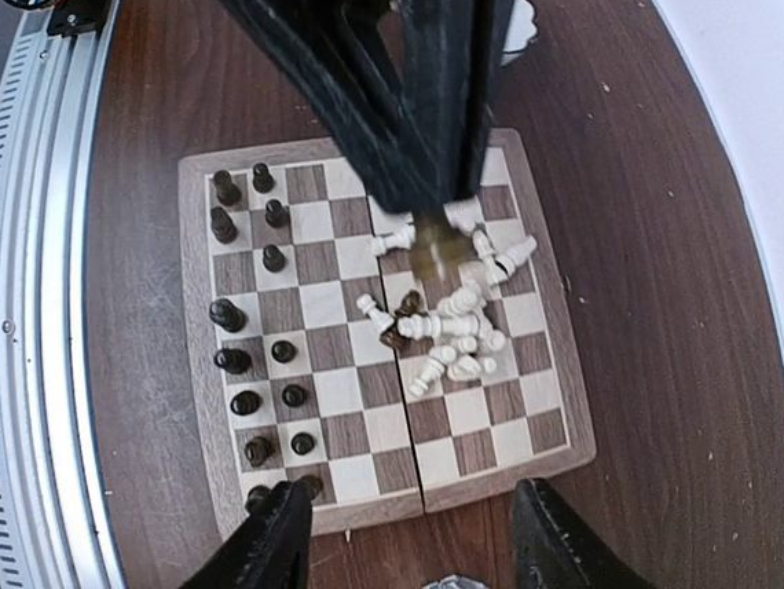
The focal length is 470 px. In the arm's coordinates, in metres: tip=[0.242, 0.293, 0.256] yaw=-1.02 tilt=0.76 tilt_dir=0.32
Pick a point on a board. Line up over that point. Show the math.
Board: pixel (395, 454)
Where the gripper would land: (340, 438)
Gap right in the image ≈ 0.038 m
Gap up in the image ≈ -0.011 m
Image right, in the arm's axes = (cos(yaw), sin(yaw)) = (cos(-1.02), sin(-1.02)) = (0.523, -0.852)
Image up, in the arm's axes = (-sin(yaw), cos(yaw)) = (0.852, 0.523)
Move = gap right × image right + gap up × image up = 0.038 × (0.523, -0.852) + (-0.011) × (0.852, 0.523) = (0.011, -0.038) m
Target = tip + move = (0.242, 0.293) + (0.011, -0.038) = (0.253, 0.255) m
Distance to move = √(0.011² + (-0.038)²) = 0.040 m
Already lined up (within 0.02 m)? 0.040 ≥ 0.02, so no
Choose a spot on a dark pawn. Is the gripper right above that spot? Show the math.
Dark pawn: pixel (224, 230)
Where the gripper would land: (340, 438)
Gap right in the image ≈ -0.085 m
Gap up in the image ≈ 0.138 m
Image right, in the arm's axes = (cos(yaw), sin(yaw)) = (cos(-1.02), sin(-1.02)) = (0.523, -0.852)
Image up, in the arm's axes = (-sin(yaw), cos(yaw)) = (0.852, 0.523)
Move = gap right × image right + gap up × image up = -0.085 × (0.523, -0.852) + 0.138 × (0.852, 0.523) = (0.073, 0.145) m
Target = tip + move = (0.242, 0.293) + (0.073, 0.145) = (0.315, 0.438) m
Distance to move = √(0.073² + 0.145²) = 0.162 m
Lined up (within 0.02 m)? 0.162 ≥ 0.02, so no
